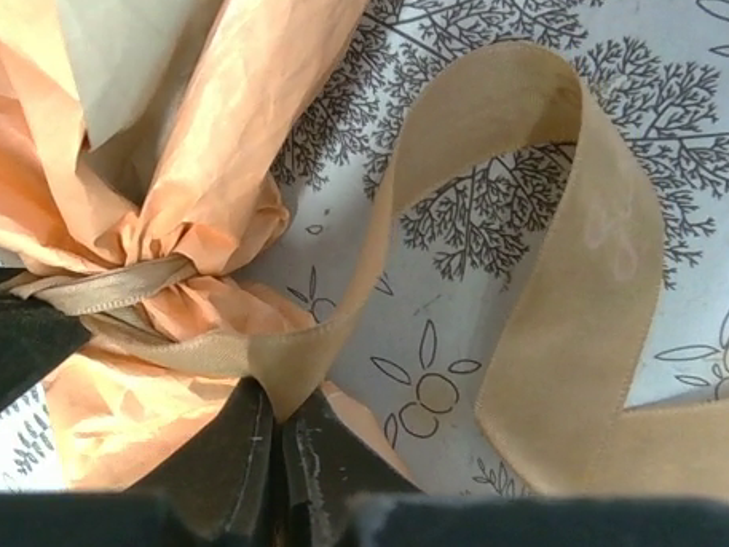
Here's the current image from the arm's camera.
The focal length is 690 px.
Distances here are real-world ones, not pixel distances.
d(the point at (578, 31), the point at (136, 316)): 101 mm
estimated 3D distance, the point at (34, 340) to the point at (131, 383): 22 mm
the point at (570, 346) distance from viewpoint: 143 mm
